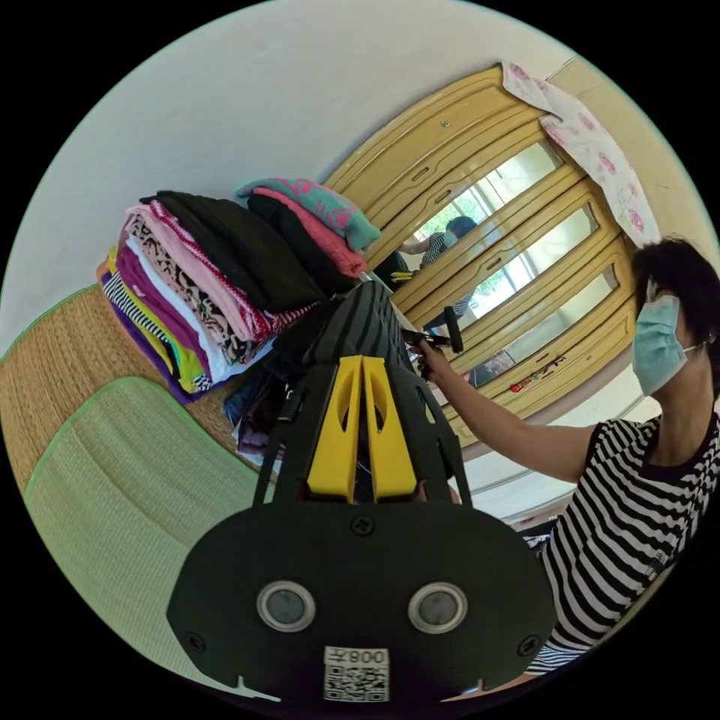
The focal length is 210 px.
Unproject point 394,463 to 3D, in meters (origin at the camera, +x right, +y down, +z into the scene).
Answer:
(0.011, 0.034, 0.069)

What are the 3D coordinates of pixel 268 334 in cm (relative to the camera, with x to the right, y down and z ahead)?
(-11.9, -4.2, 24.7)

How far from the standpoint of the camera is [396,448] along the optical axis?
0.07 meters

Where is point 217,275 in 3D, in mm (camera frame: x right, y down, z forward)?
(-177, -112, 205)

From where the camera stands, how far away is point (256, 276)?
0.713ft

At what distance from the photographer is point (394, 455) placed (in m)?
0.07

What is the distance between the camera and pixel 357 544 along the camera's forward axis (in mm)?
43

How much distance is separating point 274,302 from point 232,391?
0.749 ft

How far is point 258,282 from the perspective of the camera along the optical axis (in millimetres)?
219

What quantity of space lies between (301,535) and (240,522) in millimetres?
19

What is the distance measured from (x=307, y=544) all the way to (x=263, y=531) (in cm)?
1.3

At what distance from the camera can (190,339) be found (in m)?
0.24

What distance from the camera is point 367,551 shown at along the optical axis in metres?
0.04

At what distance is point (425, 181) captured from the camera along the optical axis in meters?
0.44

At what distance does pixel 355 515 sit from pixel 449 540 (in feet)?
0.09

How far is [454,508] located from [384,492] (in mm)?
23

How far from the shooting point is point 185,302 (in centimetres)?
22.3
